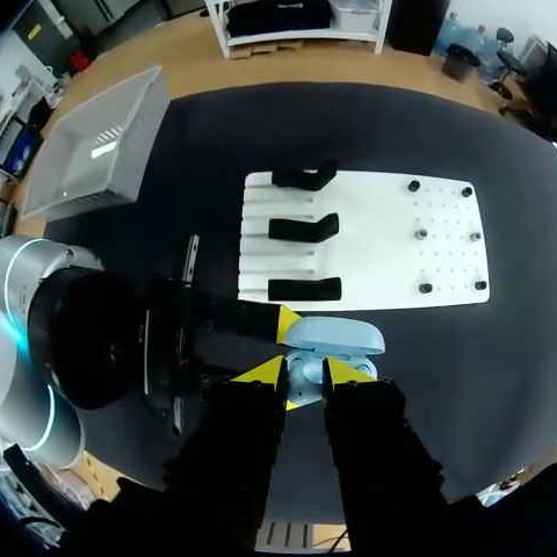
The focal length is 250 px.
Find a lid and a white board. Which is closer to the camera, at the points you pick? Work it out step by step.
Lid: pixel (325, 335), depth ≈ 10.8 cm
White board: pixel (380, 258), depth ≈ 25.6 cm
Comparison: 10.8 < 25.6
Closer to the camera: lid
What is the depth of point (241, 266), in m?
0.26
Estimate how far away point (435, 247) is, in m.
0.26
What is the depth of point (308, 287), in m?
0.23
